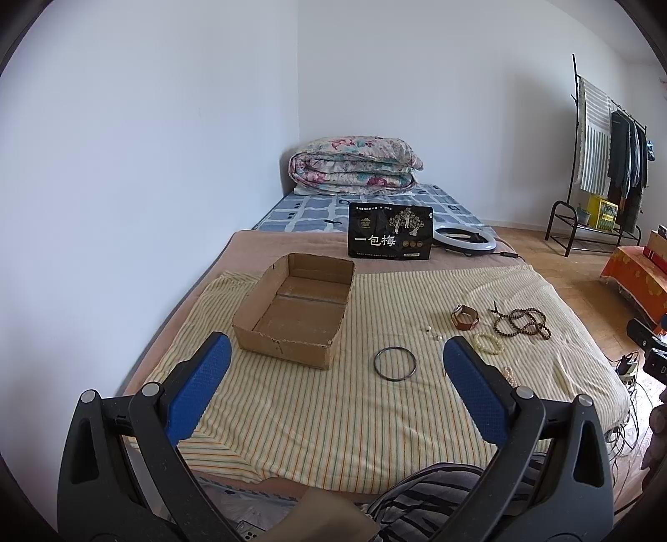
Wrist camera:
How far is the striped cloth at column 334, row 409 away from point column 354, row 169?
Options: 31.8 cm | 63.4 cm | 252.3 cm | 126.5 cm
126.5 cm
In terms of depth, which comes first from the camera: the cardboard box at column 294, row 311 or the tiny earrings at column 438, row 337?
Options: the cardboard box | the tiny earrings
the tiny earrings
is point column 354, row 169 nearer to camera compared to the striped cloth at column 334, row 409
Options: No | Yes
No
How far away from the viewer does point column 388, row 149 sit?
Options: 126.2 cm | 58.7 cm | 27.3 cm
126.2 cm
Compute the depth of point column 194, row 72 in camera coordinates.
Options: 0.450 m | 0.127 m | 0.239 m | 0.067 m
0.450 m
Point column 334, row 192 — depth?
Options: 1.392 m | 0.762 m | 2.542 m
1.392 m
